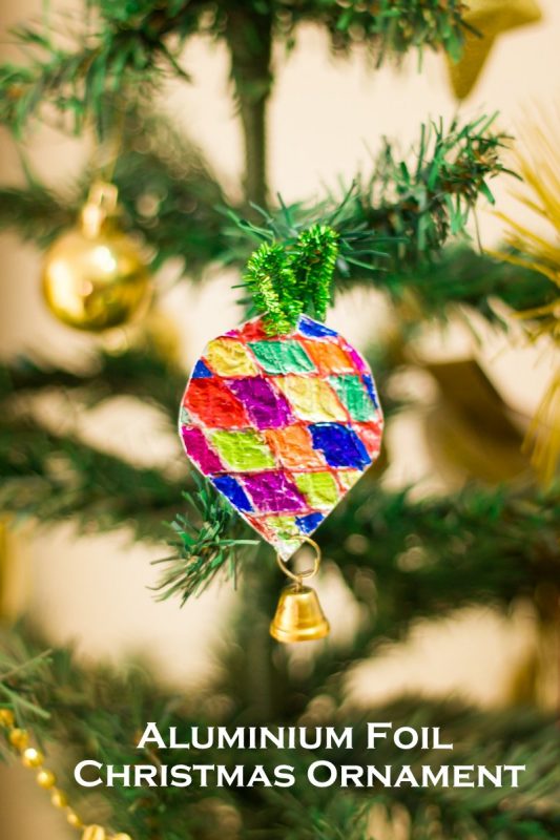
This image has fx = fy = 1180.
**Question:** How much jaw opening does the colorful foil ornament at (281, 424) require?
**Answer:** 0.064 m

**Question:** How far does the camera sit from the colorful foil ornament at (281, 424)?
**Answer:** 0.376 m

